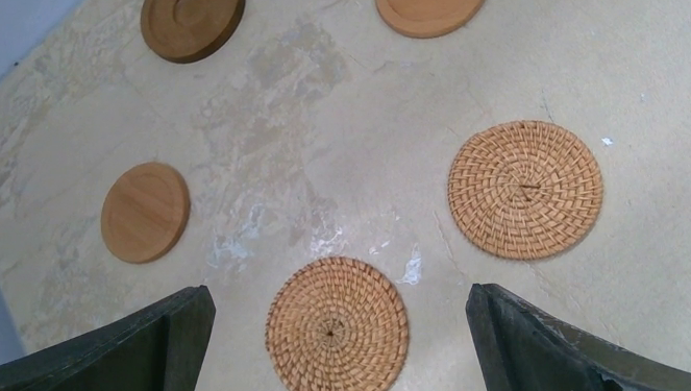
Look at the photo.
**Question:** Which has more distance from the camera: the spot at pixel (1,16) or the spot at pixel (636,257)?
**Answer:** spot at pixel (1,16)

**Question:** For this image, is the spot at pixel (641,58) less than 20 inches away from the camera?
**Answer:** yep

**Question:** Say the depth of the spot at pixel (573,337). Report lengths in inches. Just the number.
**Answer:** 3.6

**Question:** What's the z-distance of the spot at pixel (381,233) from the camera? Report lengths in inches. Just the number.
**Answer:** 12.9

